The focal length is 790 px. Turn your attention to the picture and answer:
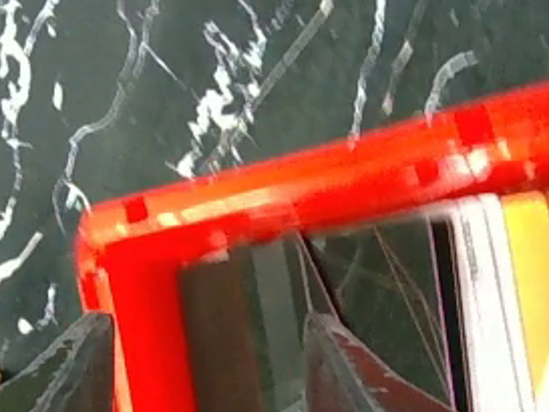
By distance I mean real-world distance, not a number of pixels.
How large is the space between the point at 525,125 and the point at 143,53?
0.17 meters

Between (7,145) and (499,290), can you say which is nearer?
(499,290)

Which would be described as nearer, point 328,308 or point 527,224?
point 527,224

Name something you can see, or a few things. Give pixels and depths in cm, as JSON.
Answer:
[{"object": "whitish card", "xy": [483, 314], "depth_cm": 23.0}]

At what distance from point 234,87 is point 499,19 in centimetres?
9.3

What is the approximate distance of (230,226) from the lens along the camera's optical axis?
22.2cm

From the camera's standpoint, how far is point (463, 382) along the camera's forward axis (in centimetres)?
22.9

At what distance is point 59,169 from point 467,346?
17.4 cm

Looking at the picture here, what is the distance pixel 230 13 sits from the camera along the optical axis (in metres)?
0.29

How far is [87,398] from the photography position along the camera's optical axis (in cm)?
11.1

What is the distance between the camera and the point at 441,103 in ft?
0.85

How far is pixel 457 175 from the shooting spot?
0.684ft

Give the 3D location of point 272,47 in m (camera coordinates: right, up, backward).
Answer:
(-0.001, 0.056, -0.283)

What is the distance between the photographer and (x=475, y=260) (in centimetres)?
22.9

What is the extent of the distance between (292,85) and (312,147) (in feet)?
0.08

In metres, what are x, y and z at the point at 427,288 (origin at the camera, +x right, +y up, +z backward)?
(0.044, -0.024, -0.234)

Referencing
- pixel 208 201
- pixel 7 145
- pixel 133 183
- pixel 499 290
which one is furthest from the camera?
pixel 7 145

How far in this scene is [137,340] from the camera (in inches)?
9.51
